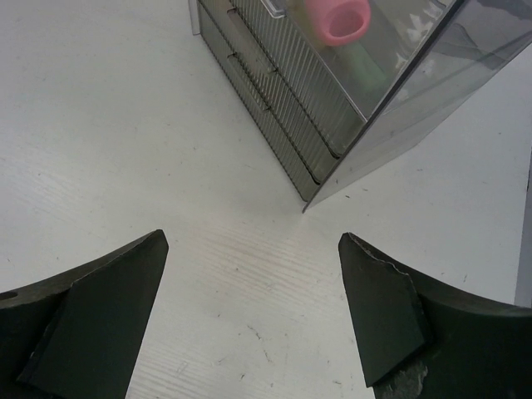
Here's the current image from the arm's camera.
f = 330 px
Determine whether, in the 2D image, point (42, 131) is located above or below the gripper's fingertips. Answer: above
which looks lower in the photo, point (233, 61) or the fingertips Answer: the fingertips
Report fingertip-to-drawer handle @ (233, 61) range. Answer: 23.4 cm
